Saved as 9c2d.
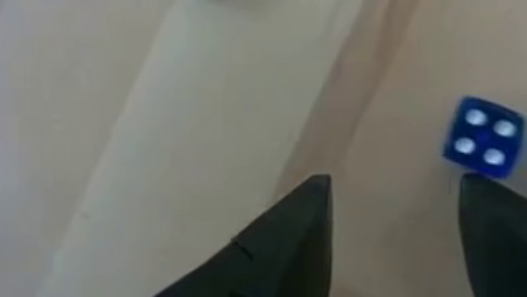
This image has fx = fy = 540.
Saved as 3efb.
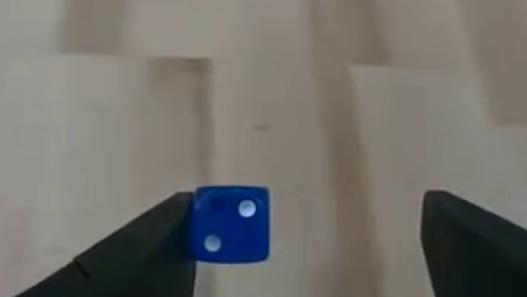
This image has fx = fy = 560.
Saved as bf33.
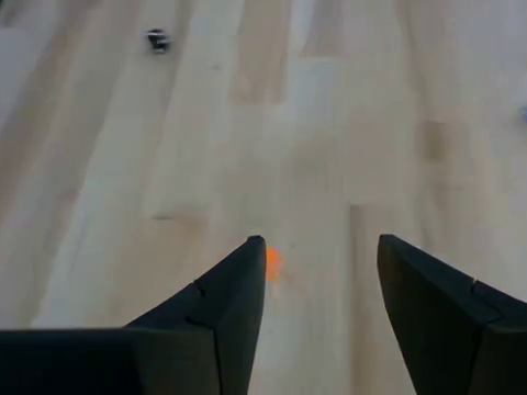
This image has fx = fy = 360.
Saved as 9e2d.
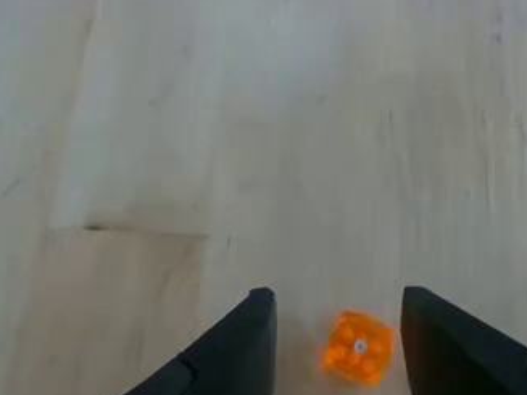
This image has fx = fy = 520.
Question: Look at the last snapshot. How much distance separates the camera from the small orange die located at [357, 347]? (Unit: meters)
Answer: 0.115

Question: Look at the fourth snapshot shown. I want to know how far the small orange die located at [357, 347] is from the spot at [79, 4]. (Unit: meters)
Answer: 0.133

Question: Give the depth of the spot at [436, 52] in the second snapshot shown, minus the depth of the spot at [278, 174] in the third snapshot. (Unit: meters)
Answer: -0.054

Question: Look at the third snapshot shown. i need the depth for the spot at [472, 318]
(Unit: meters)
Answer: 0.057

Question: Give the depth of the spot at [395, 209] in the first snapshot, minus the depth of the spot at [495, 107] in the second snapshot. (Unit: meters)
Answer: -0.057

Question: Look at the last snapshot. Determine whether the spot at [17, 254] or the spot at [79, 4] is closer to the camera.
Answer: spot at [17, 254]

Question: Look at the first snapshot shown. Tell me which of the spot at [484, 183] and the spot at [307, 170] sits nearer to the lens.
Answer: spot at [484, 183]

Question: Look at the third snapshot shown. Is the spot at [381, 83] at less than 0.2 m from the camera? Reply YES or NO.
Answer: NO

